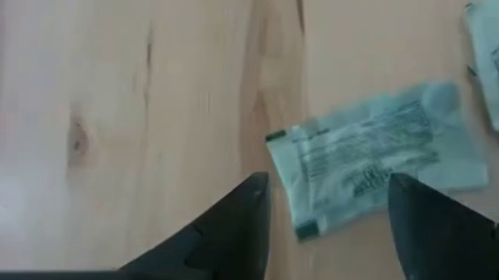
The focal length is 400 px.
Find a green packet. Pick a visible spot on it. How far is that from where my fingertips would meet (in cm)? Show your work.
Where the fingertips would meet: pixel (331, 193), depth ≈ 11.0 cm
Green packet: pixel (401, 133), depth ≈ 11.6 cm
Ahead = object depth − fingertip depth = 11.6 − 11.0 = 0.6 cm
Right of the fingertips ≈ 2.1 cm
Down from the fingertips ≈ -1.6 cm
Distance = √(ahead² + right² + down²) = √(0.6² + 2.1² + (-1.6)²) = 2.7 cm
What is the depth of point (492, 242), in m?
0.067
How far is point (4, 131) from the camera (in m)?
0.146
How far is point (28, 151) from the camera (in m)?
0.142
